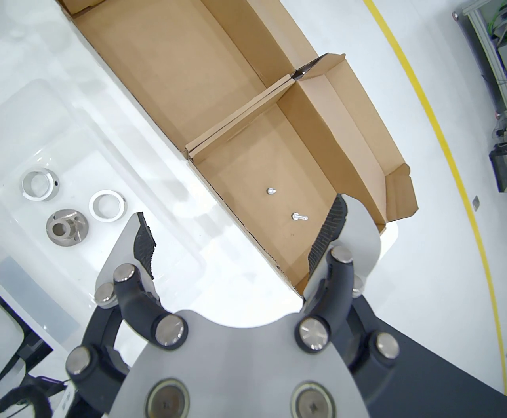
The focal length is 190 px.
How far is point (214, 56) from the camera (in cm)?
32.9
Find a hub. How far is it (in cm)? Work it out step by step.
Position in the image: (65, 228)
Edges: (67, 209), (67, 246)
Size in the image = 246 - 209 = 37 px
Physical size: about 5.5 cm
Depth = focal length * physical size / size in the image = 190 * 5.5 / 37 = 28.2 cm
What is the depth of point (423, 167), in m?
1.39
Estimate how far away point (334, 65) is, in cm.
42.1
